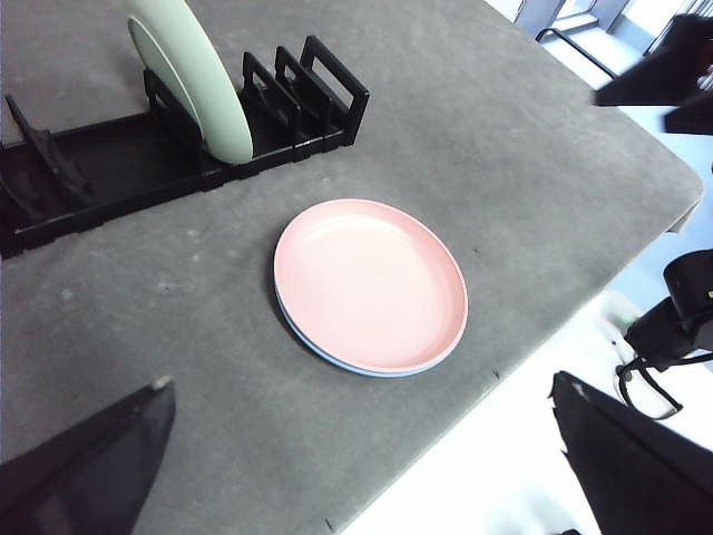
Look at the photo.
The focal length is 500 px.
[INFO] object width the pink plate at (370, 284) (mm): 201
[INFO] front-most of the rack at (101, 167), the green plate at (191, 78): green plate
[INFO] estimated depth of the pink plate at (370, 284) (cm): 52.5
